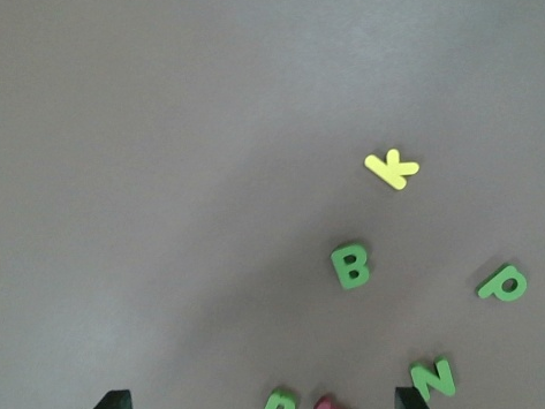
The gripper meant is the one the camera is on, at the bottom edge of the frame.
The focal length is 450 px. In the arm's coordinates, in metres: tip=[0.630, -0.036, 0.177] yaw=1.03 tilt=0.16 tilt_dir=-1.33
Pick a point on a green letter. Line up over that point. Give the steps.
Green letter: at (349, 257)
Going straight down, the gripper lands at: (303, 259)
Gap right in the image ~ 0.034 m
Gap up in the image ~ 0.003 m
Image right, in the arm's axes = (cos(yaw), sin(yaw)) = (cos(1.03), sin(1.03)) = (0.515, 0.857)
Image up, in the arm's axes = (-sin(yaw), cos(yaw)) = (-0.857, 0.515)
Move = gap right * image right + gap up * image up = 0.034 * (0.515, 0.857) + 0.003 * (-0.857, 0.515) = (0.015, 0.031) m
Goal = tip + move = (0.630, -0.036) + (0.015, 0.031) = (0.645, -0.005) m
Length of the move = sqrt(0.015**2 + 0.031**2) = 0.034 m
Lined up before the move (within 0.02 m)? 0.034 >= 0.02, so no
